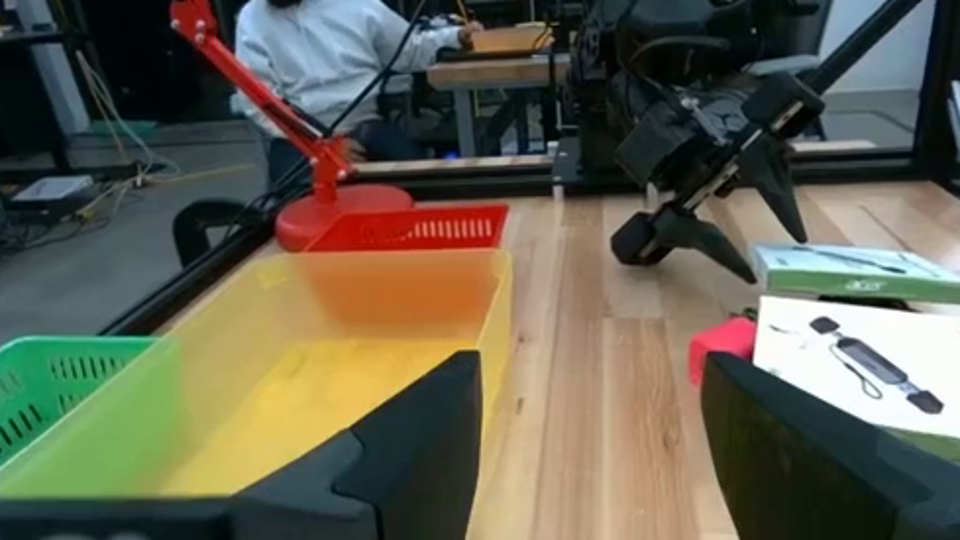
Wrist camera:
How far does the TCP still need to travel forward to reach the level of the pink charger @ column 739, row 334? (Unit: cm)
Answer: 24.7 cm
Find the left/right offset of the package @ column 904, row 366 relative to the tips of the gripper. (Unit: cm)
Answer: 17.5 cm to the right
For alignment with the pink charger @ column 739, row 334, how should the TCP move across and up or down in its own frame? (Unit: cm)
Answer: 10.7 cm to the right, 10.9 cm down
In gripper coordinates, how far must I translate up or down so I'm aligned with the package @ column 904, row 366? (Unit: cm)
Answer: 10.0 cm down
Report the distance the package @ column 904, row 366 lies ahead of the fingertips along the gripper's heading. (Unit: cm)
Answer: 19.1 cm
